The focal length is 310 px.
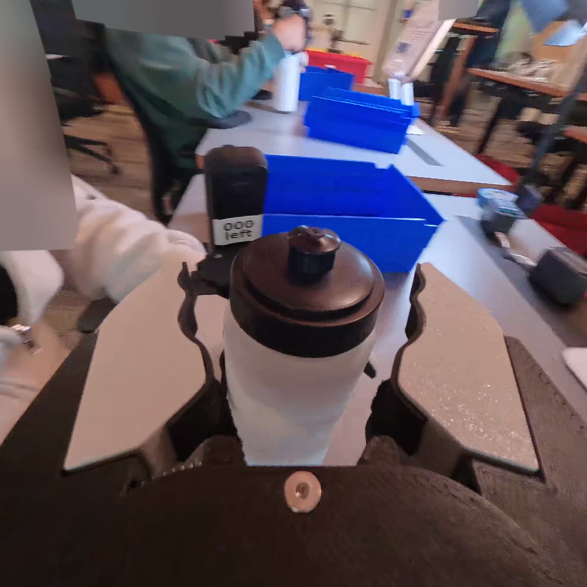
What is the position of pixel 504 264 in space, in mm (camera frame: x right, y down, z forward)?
(375, -54, 537)

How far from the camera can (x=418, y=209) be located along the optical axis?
1.562 feet

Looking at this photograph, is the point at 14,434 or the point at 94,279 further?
the point at 94,279

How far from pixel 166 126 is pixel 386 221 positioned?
0.826 meters

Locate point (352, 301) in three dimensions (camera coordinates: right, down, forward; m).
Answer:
(0.022, 0.002, 0.116)

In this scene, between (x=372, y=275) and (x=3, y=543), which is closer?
(x=3, y=543)

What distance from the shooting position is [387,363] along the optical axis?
35.7 cm

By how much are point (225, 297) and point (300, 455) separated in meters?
0.118

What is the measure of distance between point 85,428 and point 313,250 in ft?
0.275

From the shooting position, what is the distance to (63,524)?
5.2cm

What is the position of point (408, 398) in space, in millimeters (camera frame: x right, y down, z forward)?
(26, 23, 70)

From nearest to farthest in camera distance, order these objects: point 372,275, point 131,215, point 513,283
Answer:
point 372,275, point 131,215, point 513,283

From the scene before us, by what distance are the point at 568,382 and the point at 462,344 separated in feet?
1.321

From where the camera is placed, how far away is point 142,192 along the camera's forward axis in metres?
2.092

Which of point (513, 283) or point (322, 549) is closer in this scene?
point (322, 549)

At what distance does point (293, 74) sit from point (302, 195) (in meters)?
0.637

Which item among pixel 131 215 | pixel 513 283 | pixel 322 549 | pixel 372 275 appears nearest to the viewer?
pixel 322 549

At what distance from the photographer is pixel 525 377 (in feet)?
0.245

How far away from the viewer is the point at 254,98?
1.150m

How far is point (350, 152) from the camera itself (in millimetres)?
799

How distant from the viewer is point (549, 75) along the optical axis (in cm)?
216.0

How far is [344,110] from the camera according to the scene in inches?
30.85

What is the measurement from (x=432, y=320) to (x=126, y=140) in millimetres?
3371
